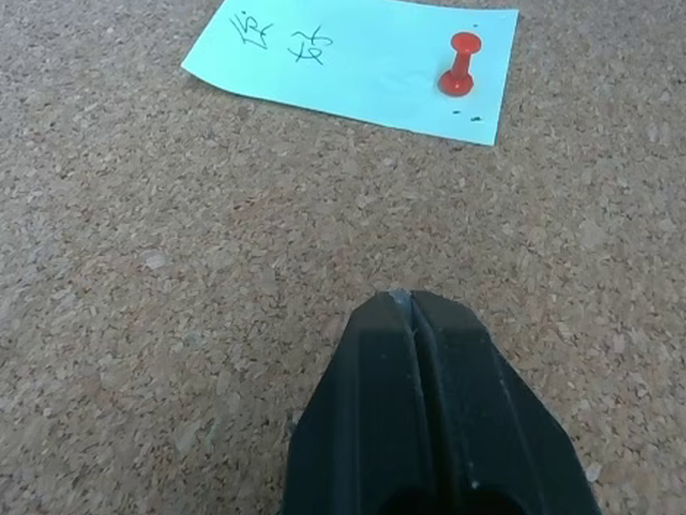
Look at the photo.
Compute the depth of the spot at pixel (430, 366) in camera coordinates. Approximately 0.072 m
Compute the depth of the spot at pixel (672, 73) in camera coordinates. Approximately 0.142 m
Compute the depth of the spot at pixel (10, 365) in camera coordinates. Approximately 0.102 m
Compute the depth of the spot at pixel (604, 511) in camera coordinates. Approximately 0.086 m
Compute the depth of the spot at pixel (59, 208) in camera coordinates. Approximately 0.122 m
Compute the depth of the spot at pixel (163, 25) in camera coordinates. Approximately 0.157 m
